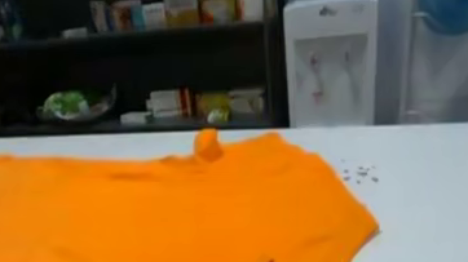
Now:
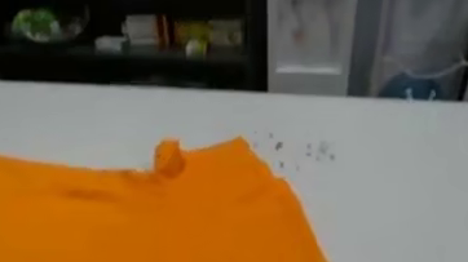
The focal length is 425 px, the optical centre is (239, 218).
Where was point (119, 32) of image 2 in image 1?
[144, 108]
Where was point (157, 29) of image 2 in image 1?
[180, 101]
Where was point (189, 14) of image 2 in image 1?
[209, 89]
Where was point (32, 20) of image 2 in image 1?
[63, 101]
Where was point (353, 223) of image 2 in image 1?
[414, 245]
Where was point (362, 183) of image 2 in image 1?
[417, 203]
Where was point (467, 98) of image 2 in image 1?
out of view
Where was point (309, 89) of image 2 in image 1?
hidden
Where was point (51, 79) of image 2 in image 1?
hidden
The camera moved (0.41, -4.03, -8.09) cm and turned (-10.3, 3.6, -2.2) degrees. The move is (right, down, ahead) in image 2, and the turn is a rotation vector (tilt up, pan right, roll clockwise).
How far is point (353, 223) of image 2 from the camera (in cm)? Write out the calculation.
Match in image 1: (414, 245)
Lens distortion: small
With the camera's turn undone = (414, 245) rotated by (10.3, -3.6, 2.2) degrees = (384, 175)
Parallax in y = 175 - 223 = -48 px
Pixels from centre = 175 - 218 = -43 px
Depth = (focal length * move down - pixels from centre * move ahead) / parallax = (425 * (-4.03) - (-43) * (-8.09)) / (-48) = (-1712.75 - 347.87) / (-48) = -2060.62 / (-48) = 42.9 cm
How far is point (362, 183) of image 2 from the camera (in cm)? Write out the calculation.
Match in image 1: (417, 203)
Lens distortion: small
With the camera's turn undone = (417, 203) rotated by (10.3, -3.6, 2.2) degrees = (392, 133)
Parallax in y = 133 - 183 = -50 px
Pixels from centre = 133 - 218 = -85 px
Depth = (focal length * move down - pixels from centre * move ahead) / parallax = (425 * (-4.03) - (-85) * (-8.09)) / (-50) = (-1712.75 - 687.65) / (-50) = -2400.4 / (-50) = 48.0 cm
